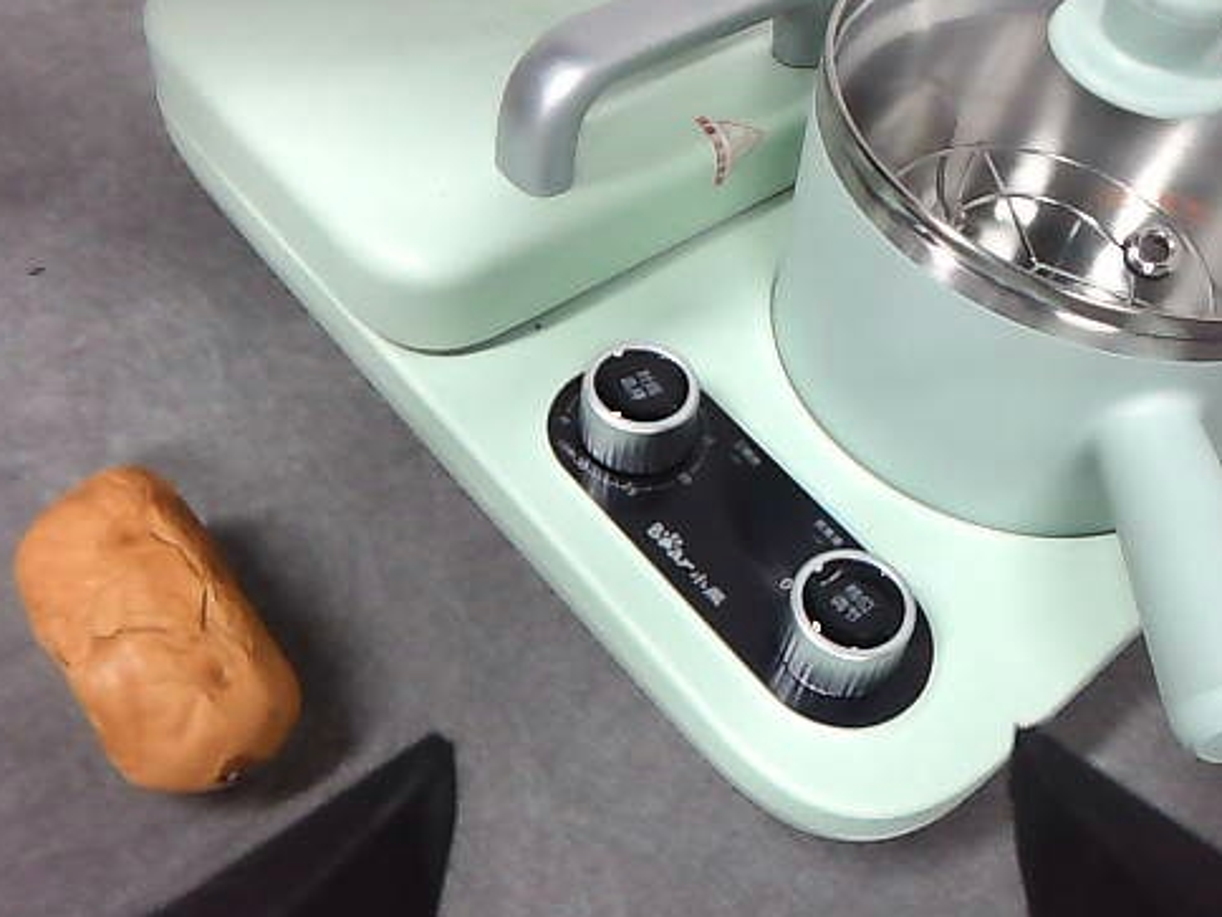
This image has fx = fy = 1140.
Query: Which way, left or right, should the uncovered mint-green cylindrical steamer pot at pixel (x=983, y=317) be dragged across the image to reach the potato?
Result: left
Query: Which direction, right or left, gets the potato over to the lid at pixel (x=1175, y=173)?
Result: right
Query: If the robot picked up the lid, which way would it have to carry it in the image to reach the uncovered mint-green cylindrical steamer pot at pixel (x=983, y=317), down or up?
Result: down
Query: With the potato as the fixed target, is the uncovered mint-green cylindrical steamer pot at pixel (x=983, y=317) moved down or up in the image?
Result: down
